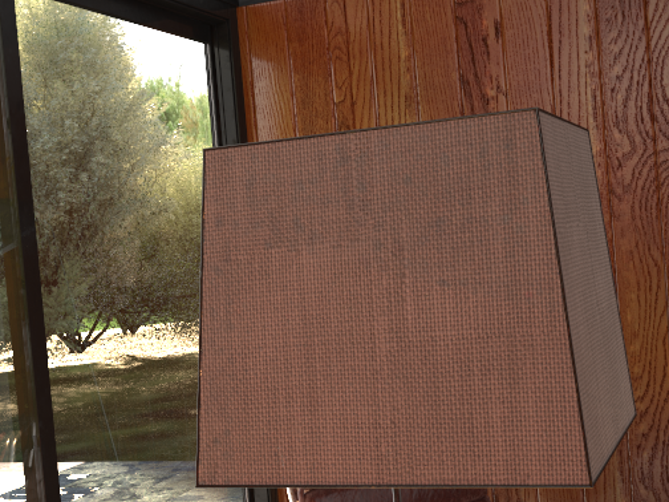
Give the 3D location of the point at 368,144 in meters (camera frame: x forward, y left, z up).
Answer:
(0.91, -0.03, 0.08)

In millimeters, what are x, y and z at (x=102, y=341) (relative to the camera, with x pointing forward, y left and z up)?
(2643, 526, -206)

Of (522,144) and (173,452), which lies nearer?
(522,144)

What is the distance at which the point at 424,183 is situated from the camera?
0.90 meters

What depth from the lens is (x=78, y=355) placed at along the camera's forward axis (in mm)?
2544

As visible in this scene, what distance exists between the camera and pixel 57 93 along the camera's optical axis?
8.37 feet

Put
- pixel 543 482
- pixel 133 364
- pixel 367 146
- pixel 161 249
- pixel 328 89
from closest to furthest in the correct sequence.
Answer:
pixel 543 482 < pixel 367 146 < pixel 133 364 < pixel 161 249 < pixel 328 89

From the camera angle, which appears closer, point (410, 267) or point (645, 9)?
point (410, 267)

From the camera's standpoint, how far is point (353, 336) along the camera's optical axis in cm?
91

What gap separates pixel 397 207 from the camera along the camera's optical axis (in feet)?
2.96

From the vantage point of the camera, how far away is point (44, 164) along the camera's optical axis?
2479 millimetres

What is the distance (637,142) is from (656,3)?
342 millimetres

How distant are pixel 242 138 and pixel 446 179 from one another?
2465 millimetres

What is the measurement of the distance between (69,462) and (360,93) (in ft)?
4.35

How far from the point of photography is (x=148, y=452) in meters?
2.80

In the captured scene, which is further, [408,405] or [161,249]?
[161,249]

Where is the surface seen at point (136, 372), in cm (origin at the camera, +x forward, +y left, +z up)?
(277, 47, -29)

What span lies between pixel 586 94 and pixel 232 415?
2.28m

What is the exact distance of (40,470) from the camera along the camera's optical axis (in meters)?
2.29

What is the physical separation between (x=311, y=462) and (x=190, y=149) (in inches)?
90.5

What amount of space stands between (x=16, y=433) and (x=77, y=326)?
0.37 m

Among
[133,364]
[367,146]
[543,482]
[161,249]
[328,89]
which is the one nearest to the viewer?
[543,482]

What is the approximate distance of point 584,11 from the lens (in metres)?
3.03
